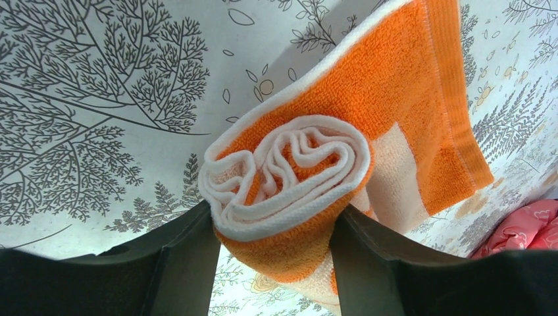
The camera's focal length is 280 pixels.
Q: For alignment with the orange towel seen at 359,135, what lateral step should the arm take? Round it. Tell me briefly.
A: 4 cm right, approximately.
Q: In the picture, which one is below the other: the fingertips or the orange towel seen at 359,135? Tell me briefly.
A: In the picture, the fingertips are below the orange towel seen at 359,135.
